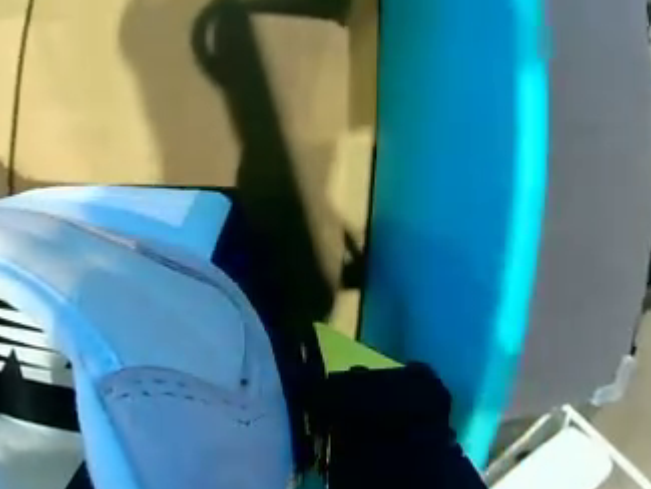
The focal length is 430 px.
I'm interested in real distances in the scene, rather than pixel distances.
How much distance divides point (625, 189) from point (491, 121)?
23.4cm

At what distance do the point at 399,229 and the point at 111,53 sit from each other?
179mm

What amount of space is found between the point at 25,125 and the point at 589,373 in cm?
43.0

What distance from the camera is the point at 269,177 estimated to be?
218 mm

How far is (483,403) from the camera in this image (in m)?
0.103

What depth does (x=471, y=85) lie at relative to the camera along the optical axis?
113 mm

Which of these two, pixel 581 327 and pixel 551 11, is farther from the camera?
pixel 581 327

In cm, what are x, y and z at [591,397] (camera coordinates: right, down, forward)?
(22.0, 13.6, 28.4)

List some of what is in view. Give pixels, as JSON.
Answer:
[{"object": "shoe", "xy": [1, 335]}]

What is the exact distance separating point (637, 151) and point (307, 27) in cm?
25.8

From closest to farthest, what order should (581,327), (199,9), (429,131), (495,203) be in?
(495,203) → (429,131) → (199,9) → (581,327)

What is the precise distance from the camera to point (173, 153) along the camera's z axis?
0.210 meters

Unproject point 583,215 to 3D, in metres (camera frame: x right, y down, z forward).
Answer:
(0.178, -0.011, 0.252)

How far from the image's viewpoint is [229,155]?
214 mm

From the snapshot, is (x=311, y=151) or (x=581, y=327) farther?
(x=581, y=327)

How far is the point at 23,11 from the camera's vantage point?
0.180 metres

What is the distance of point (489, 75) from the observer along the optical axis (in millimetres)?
101

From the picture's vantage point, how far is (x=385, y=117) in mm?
204
